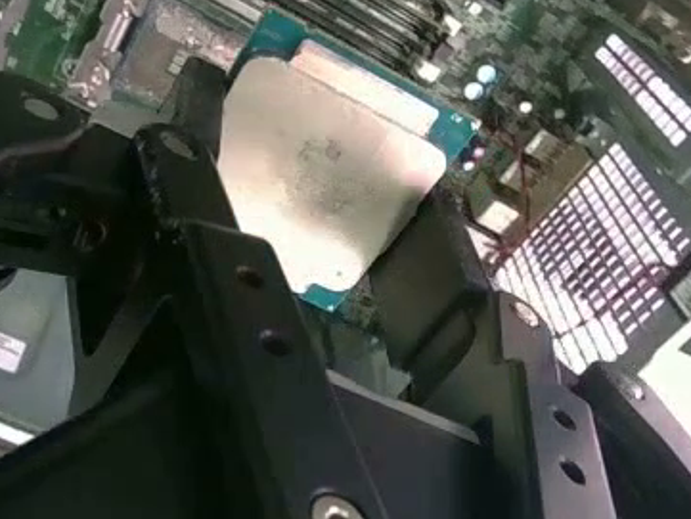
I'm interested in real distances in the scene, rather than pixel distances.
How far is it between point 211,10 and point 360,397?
0.26 metres

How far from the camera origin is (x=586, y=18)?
0.33 meters

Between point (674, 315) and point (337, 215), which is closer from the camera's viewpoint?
point (337, 215)

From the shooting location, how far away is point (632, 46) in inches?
11.94

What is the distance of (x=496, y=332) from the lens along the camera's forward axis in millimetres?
115

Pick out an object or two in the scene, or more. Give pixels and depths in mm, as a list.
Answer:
- cpu [332,173]: 141 mm

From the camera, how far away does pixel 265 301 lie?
0.08 metres

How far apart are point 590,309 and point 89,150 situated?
0.755ft

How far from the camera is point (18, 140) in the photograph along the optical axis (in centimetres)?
9.1

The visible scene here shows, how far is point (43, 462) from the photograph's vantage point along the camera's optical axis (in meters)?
0.06

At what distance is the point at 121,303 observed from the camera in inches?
3.87

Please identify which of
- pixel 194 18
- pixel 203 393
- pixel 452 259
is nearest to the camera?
pixel 203 393

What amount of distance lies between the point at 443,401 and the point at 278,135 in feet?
0.18

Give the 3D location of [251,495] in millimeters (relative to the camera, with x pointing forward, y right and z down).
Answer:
(64, -8, 19)

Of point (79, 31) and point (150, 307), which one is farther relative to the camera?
point (79, 31)

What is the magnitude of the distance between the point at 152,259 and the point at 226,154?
0.159 ft

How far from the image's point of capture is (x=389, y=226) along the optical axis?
0.15 meters

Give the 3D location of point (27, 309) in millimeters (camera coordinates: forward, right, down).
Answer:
(304, -132, 21)
